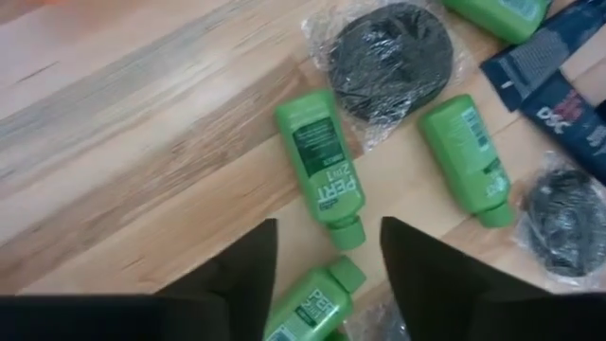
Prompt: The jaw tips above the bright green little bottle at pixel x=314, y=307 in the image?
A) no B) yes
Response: B) yes

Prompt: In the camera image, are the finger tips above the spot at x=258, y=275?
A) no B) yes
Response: B) yes

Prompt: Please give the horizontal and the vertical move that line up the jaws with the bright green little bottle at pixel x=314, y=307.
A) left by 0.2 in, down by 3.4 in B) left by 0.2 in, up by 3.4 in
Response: A) left by 0.2 in, down by 3.4 in

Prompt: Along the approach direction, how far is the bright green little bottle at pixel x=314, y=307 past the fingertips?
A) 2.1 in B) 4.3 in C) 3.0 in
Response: A) 2.1 in

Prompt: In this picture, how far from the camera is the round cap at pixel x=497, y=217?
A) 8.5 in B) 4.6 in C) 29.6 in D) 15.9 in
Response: A) 8.5 in

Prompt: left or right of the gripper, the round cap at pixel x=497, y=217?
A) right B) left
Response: A) right

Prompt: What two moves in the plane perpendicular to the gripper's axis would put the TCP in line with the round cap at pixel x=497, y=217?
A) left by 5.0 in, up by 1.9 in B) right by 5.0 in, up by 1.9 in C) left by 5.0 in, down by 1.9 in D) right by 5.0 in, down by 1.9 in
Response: D) right by 5.0 in, down by 1.9 in

